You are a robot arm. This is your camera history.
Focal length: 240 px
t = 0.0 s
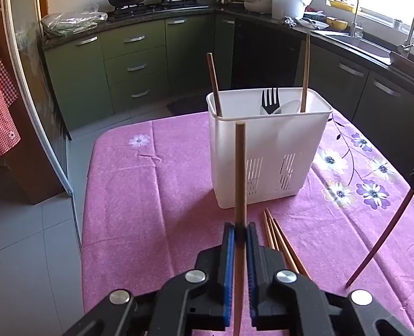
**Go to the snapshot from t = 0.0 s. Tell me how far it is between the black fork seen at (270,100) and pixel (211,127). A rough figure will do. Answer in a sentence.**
My estimate is 9 cm.

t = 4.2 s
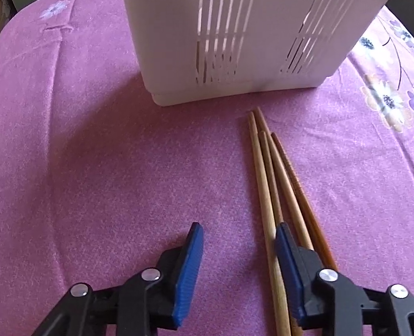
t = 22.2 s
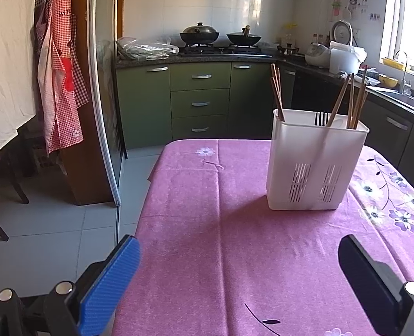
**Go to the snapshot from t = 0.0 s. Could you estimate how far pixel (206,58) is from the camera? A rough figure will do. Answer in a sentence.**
Its depth is about 182 cm.

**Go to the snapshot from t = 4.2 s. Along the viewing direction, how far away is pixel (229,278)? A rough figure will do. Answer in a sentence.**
The depth is 12 cm.

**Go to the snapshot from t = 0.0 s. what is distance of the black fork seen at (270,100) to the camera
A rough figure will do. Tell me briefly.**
Roughly 29 cm from the viewpoint.

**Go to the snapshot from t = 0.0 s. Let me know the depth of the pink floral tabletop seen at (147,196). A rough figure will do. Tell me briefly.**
Roughly 37 cm from the viewpoint.

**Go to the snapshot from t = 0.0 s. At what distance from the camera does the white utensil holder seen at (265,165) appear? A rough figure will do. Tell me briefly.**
Roughly 29 cm from the viewpoint.

